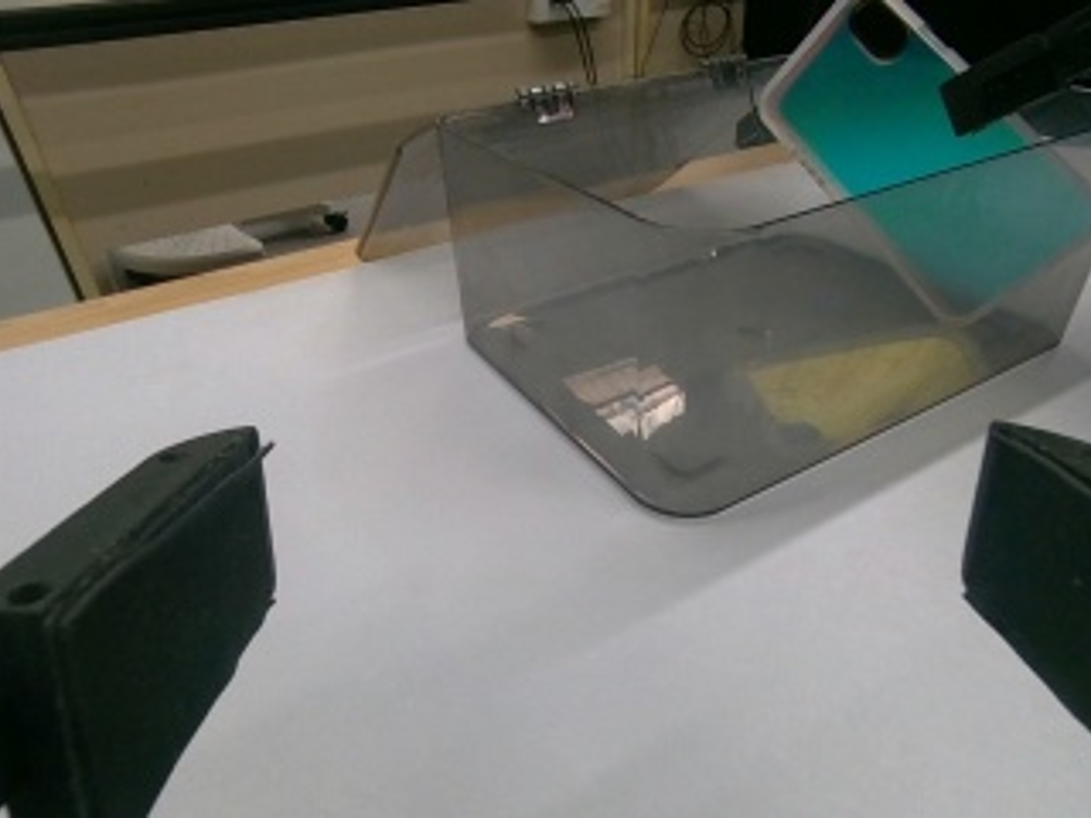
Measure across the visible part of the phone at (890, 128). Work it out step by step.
True size ≈ 13.5 cm
Endpoints: (805, 43), (1034, 272)
Size in pixels = √((1034 - 805)² + (272 - 43)²) = 324 px
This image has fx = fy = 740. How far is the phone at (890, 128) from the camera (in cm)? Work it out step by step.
Depth = focal length × true size / size in pixels = 740 × 13.5 / 324 = 30.8 cm
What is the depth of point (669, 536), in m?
0.234
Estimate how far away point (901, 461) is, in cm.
25.9
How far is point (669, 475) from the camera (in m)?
0.231
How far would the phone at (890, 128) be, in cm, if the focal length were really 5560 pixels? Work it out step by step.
Depth = focal length × true size / size in pixels = 5560 × 13.5 / 324 = 231.7 cm
